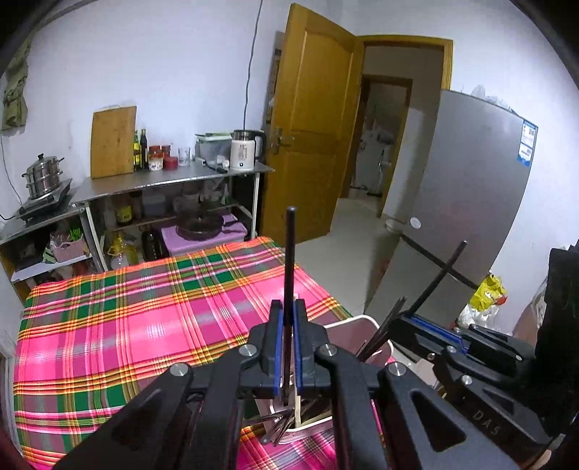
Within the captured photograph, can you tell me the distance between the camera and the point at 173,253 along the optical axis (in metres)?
1.166

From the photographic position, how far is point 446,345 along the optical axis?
100mm

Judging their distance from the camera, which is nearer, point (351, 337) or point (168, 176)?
point (351, 337)

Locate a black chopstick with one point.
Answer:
(289, 253)

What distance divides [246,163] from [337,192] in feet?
3.502

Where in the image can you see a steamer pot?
[45,177]

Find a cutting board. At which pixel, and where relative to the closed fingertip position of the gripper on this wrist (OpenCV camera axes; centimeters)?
(113, 141), offset (-104.5, -68.4, 79.4)

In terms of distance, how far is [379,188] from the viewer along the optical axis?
3.655 m

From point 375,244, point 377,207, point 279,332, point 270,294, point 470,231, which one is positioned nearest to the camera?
point 279,332

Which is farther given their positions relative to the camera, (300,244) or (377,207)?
(377,207)

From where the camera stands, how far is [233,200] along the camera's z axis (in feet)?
5.242

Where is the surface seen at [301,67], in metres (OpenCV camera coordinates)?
(0.099, -1.178, 1.093)

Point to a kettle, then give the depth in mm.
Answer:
(244, 149), 1133 mm

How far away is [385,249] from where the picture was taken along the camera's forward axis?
216.3 cm

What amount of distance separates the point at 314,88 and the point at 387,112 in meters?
2.211

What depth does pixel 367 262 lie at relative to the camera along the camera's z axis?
189.3cm

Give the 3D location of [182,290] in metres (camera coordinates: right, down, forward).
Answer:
(-0.218, 0.088, 0.428)

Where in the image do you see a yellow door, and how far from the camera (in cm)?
(307, 119), 136.6 cm

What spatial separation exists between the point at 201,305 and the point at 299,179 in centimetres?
138.2

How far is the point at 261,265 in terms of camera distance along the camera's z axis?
0.540 metres

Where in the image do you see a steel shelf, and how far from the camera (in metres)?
(163, 180), 0.970 metres

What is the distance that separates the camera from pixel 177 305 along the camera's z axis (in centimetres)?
38.9

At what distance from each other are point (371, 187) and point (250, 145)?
3.122m
